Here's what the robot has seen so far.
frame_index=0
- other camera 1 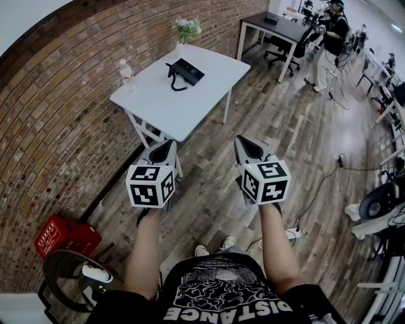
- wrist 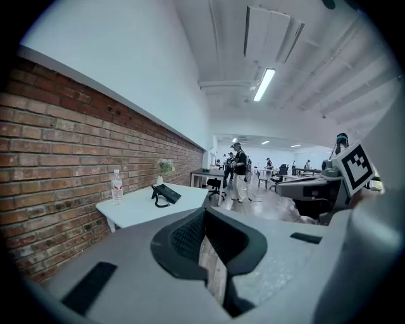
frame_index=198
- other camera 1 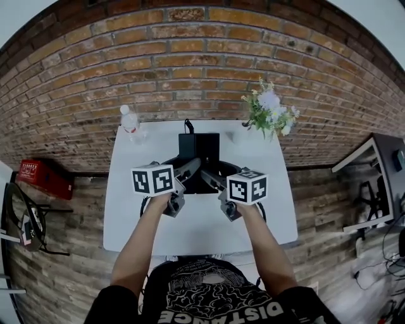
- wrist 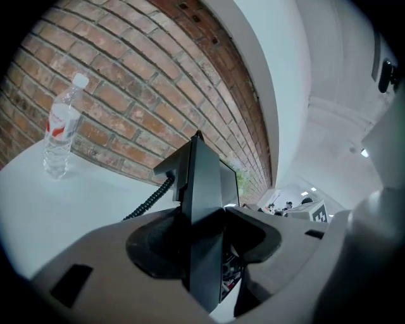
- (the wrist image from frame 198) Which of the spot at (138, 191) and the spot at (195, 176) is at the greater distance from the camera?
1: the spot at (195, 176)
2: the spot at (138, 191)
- 2
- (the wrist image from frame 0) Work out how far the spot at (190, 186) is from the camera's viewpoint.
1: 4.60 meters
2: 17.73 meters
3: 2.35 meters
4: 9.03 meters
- 3
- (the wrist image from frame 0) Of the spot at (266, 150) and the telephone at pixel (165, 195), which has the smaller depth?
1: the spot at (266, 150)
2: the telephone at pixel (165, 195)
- 2
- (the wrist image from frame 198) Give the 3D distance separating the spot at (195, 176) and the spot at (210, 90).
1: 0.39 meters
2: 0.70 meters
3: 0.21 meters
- 1
